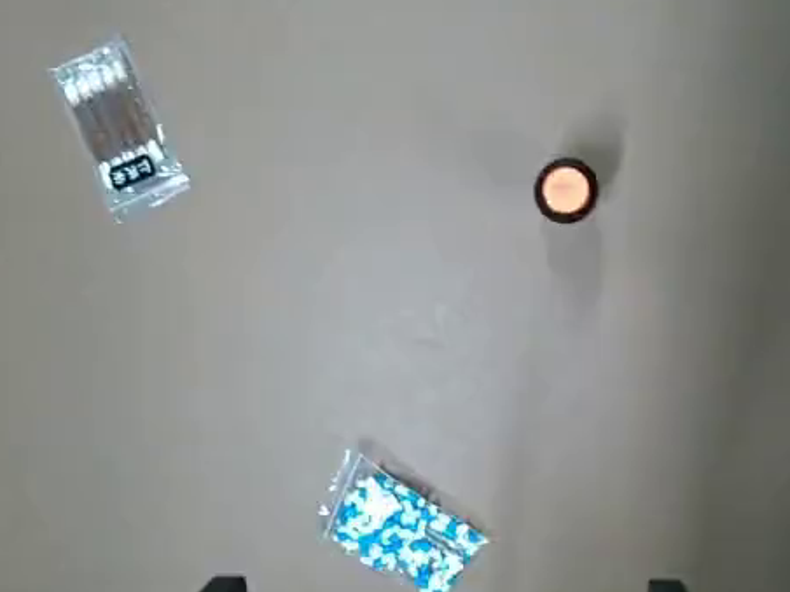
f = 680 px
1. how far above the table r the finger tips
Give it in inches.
I'd estimate 16.6 inches.
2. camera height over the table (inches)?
It's 22.0 inches up.
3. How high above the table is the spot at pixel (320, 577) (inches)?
Its height is 0.0 inches.
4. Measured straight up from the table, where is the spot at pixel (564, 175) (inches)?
It's 3.4 inches up.
